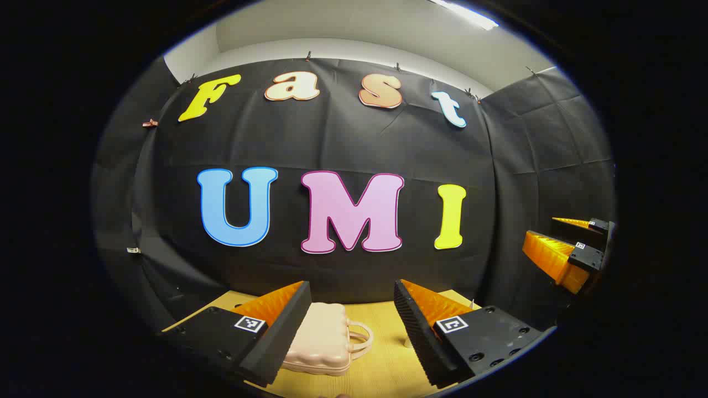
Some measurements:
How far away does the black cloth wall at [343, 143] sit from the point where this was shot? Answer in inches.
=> about 25.1 in
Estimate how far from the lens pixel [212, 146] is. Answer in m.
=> about 0.530 m
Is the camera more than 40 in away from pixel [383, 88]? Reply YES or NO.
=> NO
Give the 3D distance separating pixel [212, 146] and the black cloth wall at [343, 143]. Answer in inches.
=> about 21.8 in
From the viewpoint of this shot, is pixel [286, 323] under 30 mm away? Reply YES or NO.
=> NO
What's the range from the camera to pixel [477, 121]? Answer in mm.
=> about 767 mm
